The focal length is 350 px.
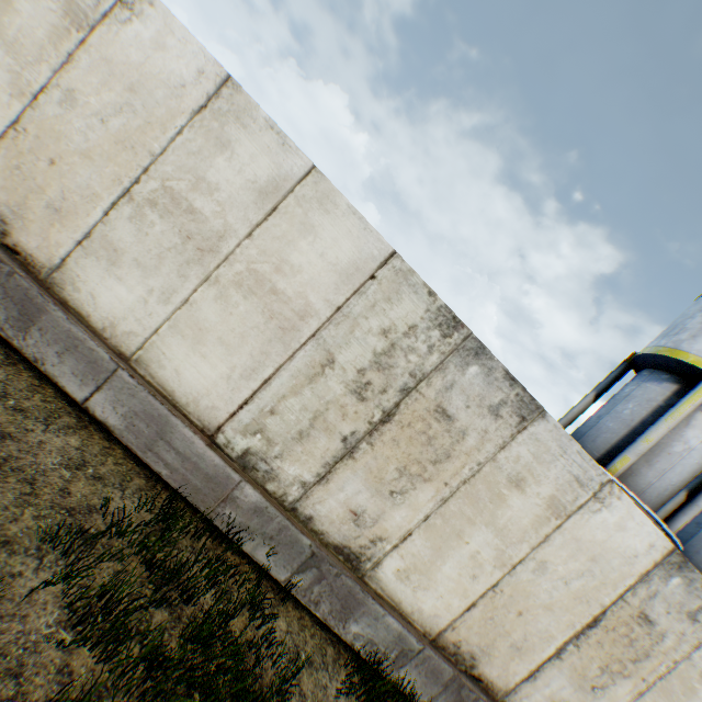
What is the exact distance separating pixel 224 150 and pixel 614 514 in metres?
6.04

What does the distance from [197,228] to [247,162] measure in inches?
33.8

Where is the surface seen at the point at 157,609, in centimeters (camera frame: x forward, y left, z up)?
(304, 168, -224)

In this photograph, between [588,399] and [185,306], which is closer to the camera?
[185,306]

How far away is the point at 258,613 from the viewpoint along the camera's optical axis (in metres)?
3.80

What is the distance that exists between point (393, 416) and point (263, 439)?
4.91 feet

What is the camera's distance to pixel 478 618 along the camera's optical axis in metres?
4.31

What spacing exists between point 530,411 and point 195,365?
12.5 ft

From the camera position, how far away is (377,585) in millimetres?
4234

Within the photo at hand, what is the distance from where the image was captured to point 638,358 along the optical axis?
12766mm

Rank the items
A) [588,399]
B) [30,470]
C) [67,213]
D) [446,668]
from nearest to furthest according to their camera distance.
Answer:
[30,470] < [67,213] < [446,668] < [588,399]

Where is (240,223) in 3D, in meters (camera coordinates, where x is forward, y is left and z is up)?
(3.72, 1.17, 1.35)

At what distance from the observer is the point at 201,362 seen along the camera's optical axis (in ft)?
12.7

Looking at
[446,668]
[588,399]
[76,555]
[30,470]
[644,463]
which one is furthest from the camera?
[588,399]

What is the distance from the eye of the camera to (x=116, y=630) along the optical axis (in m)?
2.48

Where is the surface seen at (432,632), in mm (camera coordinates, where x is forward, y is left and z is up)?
(4320, -1006, -3463)

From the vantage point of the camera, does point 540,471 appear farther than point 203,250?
Yes

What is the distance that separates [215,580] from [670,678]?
229 inches

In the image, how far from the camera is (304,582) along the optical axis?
4.17m

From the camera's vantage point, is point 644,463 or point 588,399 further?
point 588,399

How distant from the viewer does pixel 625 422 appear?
11.5 metres

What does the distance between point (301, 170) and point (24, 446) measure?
3737 mm

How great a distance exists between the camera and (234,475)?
4.00 meters
